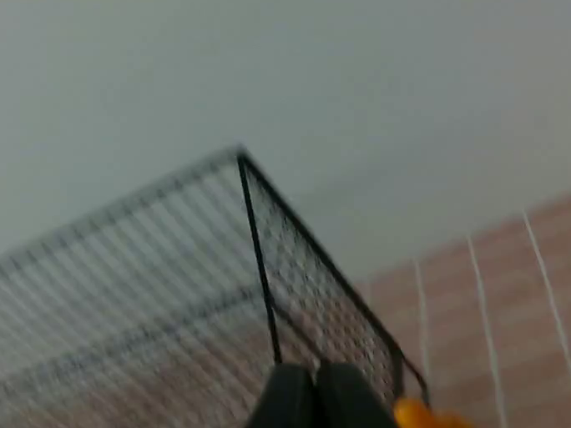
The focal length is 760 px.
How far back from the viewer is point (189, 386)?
689 millimetres

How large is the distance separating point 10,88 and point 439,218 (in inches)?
13.76

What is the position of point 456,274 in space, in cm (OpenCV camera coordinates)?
(13.0, 4.6, 57.7)

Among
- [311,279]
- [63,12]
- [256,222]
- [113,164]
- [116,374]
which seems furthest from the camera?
[116,374]

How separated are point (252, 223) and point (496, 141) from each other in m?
0.264

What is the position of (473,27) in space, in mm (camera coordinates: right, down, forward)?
(130, -129, 523)

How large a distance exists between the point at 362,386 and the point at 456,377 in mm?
419

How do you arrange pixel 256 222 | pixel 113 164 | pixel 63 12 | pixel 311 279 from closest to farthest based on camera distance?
pixel 256 222 < pixel 311 279 < pixel 63 12 < pixel 113 164

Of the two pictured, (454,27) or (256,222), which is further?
(454,27)

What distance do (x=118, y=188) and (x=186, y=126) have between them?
86 mm

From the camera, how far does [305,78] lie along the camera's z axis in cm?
55.3

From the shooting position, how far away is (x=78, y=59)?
0.550 m

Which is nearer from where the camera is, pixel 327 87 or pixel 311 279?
pixel 311 279

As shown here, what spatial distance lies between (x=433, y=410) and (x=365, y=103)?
0.225 m

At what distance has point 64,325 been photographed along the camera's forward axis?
0.708m

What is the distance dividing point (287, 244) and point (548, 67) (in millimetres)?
240

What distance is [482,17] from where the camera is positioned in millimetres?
519

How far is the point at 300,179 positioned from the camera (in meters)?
0.607

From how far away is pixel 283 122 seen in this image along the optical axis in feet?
1.889

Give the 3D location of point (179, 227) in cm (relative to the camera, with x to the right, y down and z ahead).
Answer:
(-8.8, 1.1, 63.1)

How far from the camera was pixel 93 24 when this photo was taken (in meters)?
0.534

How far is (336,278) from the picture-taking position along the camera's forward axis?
18.08 inches

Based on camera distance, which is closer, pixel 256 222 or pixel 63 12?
pixel 256 222
